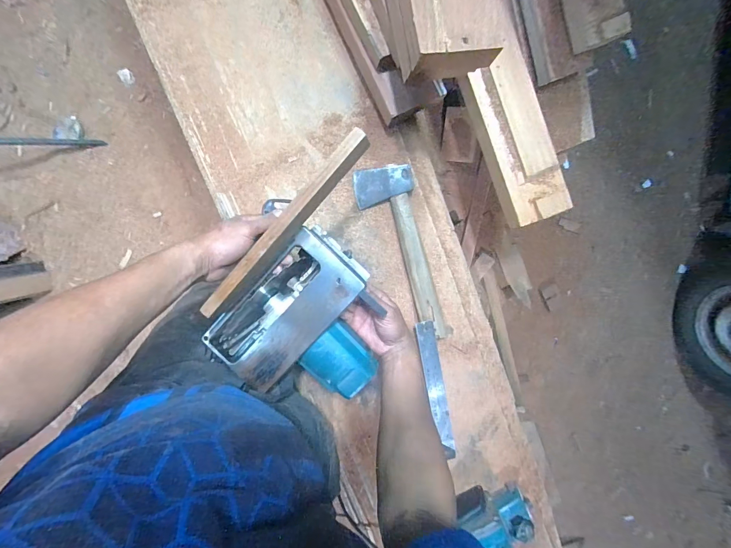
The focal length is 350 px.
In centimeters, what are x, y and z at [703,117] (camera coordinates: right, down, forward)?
(154.6, -71.5, 158.3)

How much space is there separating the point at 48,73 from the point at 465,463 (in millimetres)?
1721

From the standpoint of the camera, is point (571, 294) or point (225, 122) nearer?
point (225, 122)

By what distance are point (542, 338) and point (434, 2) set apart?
1523 millimetres

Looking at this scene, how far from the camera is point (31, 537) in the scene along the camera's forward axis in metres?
0.167

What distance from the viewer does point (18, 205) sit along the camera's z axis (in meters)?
1.152

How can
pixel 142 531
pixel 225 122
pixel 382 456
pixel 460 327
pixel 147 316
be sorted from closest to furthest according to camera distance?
pixel 142 531
pixel 147 316
pixel 382 456
pixel 225 122
pixel 460 327

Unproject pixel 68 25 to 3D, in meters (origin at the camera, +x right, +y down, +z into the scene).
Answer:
(-0.987, -0.828, 1.151)

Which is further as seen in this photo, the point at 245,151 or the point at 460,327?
the point at 460,327

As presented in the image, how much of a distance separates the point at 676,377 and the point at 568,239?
0.932 m

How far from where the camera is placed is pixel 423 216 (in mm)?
692

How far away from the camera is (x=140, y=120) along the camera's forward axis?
1.187 metres

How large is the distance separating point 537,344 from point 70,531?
1.736 metres

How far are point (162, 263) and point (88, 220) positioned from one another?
3.557ft

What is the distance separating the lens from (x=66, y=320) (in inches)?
11.52

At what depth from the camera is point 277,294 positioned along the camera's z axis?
20.88 inches

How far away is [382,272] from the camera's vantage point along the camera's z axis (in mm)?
686

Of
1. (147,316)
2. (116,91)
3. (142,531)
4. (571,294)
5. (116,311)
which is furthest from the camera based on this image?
(571,294)

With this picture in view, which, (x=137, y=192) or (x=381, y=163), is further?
(x=137, y=192)

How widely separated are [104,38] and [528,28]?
132.6 centimetres

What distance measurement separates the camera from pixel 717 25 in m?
1.575

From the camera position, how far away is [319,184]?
43.7 cm

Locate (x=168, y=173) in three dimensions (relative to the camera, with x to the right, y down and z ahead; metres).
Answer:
(-0.689, -0.351, 1.212)
